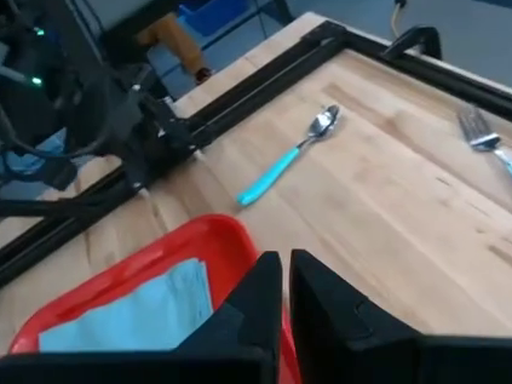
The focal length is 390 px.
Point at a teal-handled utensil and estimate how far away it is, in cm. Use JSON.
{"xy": [324, 124], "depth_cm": 54.2}
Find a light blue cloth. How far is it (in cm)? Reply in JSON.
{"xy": [147, 322], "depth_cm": 46.8}
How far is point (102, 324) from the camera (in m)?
0.494
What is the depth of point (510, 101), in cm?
45.1
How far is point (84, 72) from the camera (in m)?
0.401
